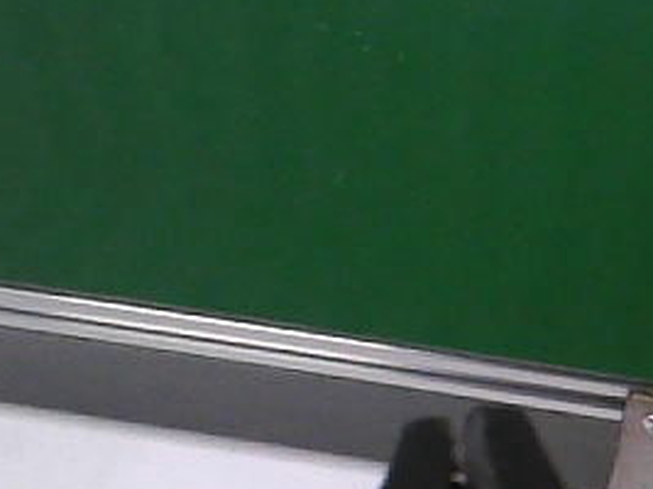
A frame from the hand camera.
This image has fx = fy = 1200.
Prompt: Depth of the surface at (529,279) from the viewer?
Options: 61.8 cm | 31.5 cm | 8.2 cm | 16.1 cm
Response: 31.5 cm

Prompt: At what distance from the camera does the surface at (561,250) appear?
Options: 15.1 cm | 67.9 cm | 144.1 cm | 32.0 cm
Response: 32.0 cm

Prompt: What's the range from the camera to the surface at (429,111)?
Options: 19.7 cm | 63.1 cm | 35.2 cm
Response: 35.2 cm

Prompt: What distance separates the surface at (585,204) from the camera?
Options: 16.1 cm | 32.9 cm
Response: 32.9 cm

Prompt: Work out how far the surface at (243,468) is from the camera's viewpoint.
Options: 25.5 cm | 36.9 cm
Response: 36.9 cm

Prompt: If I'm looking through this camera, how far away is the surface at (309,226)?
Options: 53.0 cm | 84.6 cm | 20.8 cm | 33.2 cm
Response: 33.2 cm

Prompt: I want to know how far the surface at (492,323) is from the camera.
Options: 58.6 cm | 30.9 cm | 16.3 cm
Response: 30.9 cm

